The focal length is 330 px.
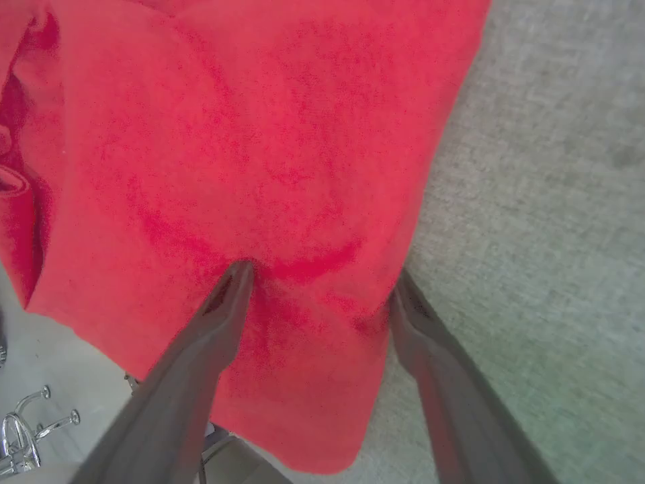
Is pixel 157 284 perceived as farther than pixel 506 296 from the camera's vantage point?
Yes

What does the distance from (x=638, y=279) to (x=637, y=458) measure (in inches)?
1.73

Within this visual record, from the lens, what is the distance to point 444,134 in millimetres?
86

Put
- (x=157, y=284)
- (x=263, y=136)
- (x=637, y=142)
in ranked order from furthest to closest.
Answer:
(x=157, y=284) → (x=263, y=136) → (x=637, y=142)

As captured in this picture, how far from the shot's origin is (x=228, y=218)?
111mm

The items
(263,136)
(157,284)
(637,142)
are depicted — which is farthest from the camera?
(157,284)

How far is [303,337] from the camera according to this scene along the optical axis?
0.362ft

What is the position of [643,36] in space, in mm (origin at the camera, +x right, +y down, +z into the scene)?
(64, -41, 64)

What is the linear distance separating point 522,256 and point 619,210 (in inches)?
0.82

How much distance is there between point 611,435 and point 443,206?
0.067 metres

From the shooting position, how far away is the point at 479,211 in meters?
0.087

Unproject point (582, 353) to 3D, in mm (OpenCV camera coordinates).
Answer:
(61, 26, 79)

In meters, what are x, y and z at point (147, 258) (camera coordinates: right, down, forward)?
(-0.072, 0.007, 0.132)

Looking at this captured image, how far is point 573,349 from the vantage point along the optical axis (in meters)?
0.080

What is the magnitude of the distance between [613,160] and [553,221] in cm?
1.6

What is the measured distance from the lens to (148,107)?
0.379 feet

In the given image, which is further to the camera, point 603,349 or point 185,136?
point 185,136

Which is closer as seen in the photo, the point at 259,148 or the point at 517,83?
the point at 517,83

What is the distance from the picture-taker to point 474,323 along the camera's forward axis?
0.300 ft

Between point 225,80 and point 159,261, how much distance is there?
0.241 ft

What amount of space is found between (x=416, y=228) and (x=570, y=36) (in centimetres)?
5.4

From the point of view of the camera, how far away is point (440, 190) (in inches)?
3.52

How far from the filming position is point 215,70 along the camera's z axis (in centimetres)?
10.2
